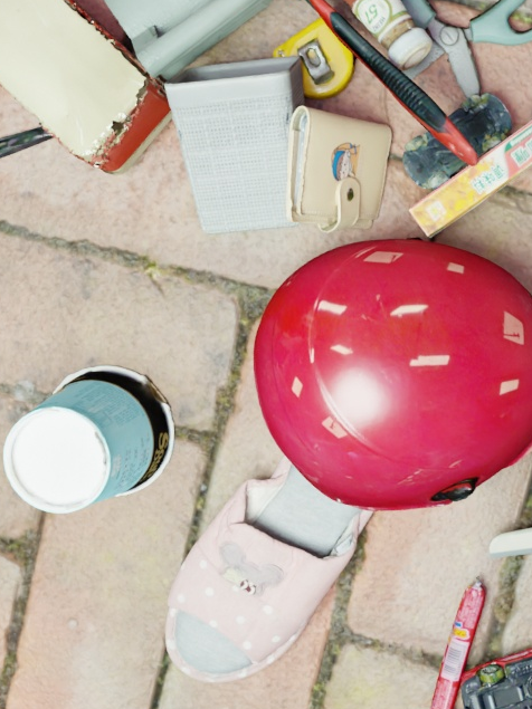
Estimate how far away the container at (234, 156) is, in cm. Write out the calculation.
Endpoints: (231, 62), (231, 233)
Actual size ≈ 12.8 cm
Apparent size = 233 - 62 = 171 px
Focal length ≈ 1030 px
Distance from the camera = focal length * actual size / apparent size = 1030 * 12.8 / 171 = 77.1 cm
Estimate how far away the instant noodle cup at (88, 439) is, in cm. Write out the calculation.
Endpoints: (4, 442), (174, 441)
Actual size ≈ 13.1 cm
Apparent size = sqrt((174 - 4)^2 + (442 - 441)^2) = 170 px
Distance from the camera = focal length * actual size / apparent size = 1030 * 13.1 / 170 = 79.4 cm
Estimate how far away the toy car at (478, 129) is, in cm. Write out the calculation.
Endpoints: (407, 175), (504, 104)
Actual size ≈ 9.4 cm
Apparent size = sqrt((504 - 407)^2 + (175 - 104)^2) = 120 px
Distance from the camera = focal length * actual size / apparent size = 1030 * 9.4 / 120 = 80.7 cm
